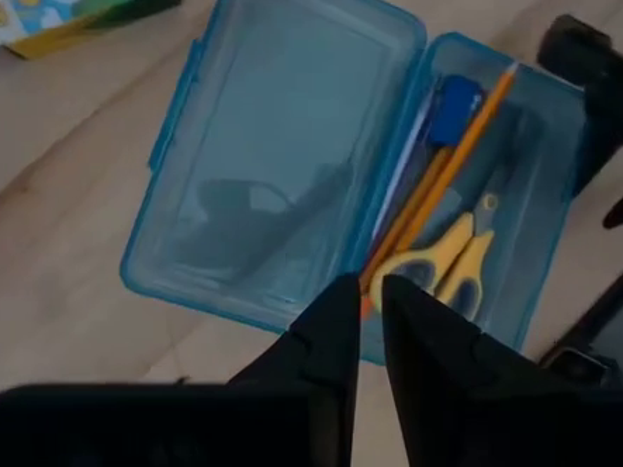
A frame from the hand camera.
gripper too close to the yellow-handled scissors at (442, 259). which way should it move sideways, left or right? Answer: left
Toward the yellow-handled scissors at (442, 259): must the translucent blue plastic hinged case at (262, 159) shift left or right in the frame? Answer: right
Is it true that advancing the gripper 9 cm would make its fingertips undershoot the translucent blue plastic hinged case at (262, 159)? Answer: yes
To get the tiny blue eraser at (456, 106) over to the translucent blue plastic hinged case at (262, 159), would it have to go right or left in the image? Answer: left
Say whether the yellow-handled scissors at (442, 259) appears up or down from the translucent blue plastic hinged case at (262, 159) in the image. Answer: down
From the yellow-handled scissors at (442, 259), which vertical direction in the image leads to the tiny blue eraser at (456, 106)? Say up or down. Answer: up
